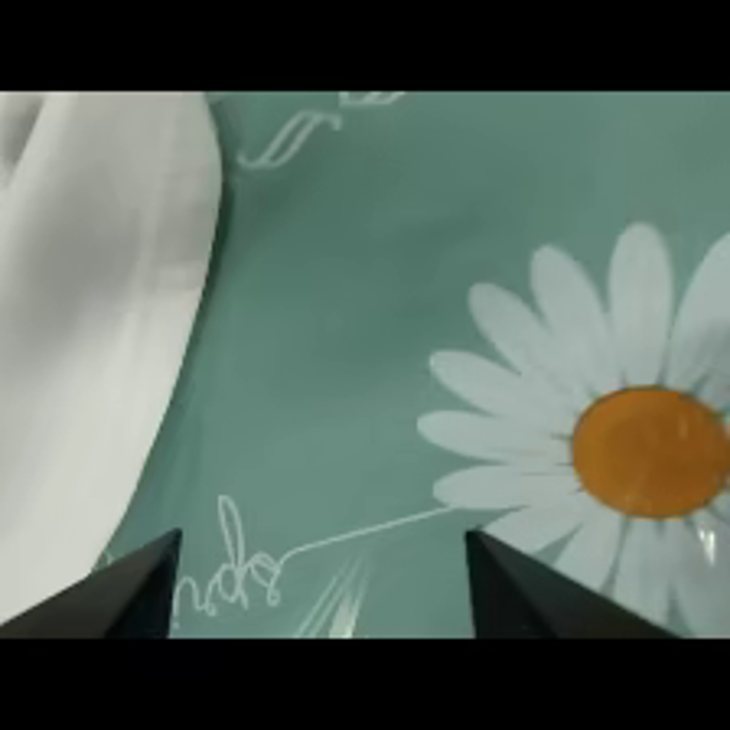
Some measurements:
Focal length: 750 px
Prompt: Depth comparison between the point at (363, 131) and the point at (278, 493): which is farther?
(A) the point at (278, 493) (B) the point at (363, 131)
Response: (A) the point at (278, 493)

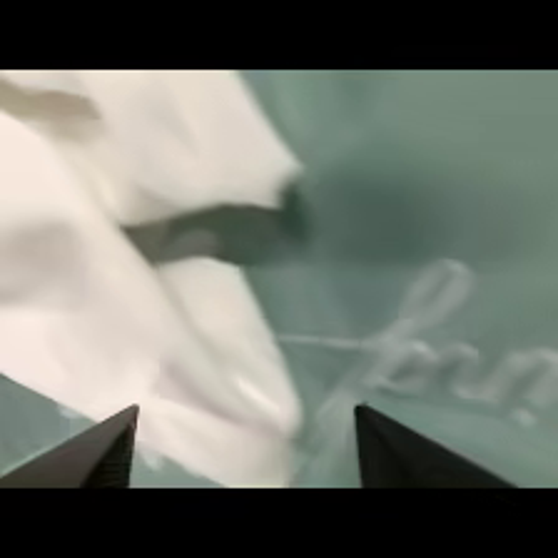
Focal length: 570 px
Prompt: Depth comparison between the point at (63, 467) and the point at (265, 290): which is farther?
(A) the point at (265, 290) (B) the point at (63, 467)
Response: (A) the point at (265, 290)

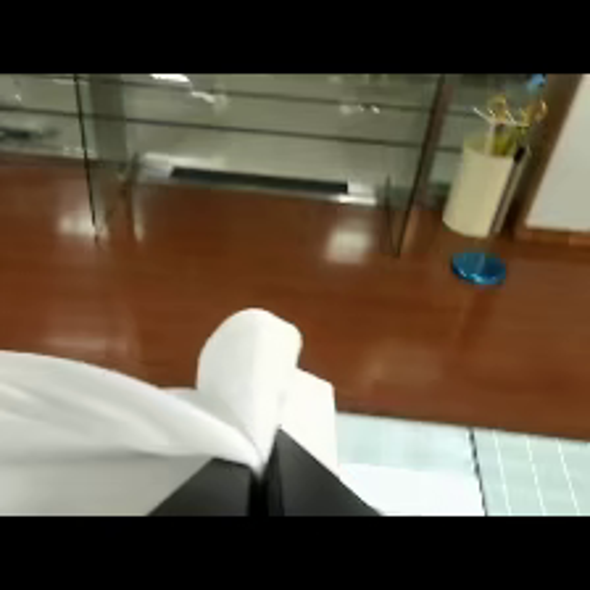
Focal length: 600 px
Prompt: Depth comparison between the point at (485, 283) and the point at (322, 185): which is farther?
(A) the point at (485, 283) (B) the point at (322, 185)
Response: (B) the point at (322, 185)

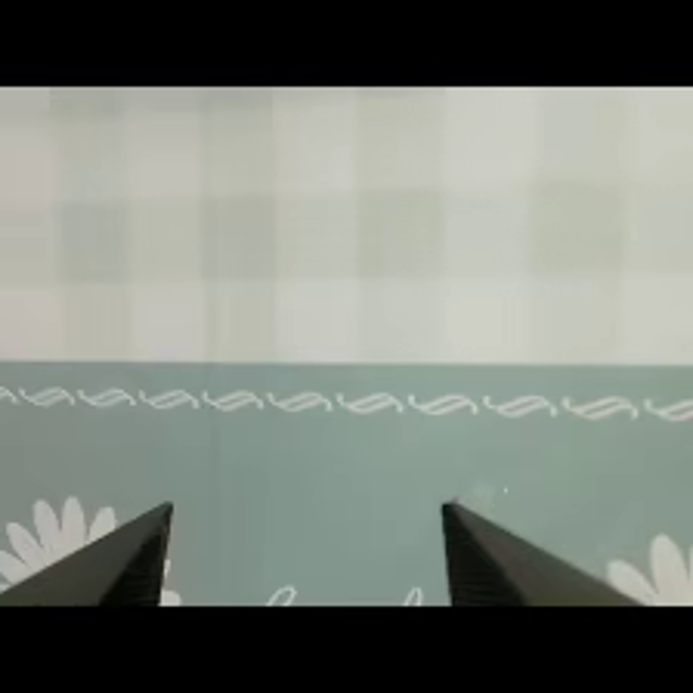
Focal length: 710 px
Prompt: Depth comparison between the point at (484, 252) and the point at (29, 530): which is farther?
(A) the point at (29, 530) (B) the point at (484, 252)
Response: (A) the point at (29, 530)

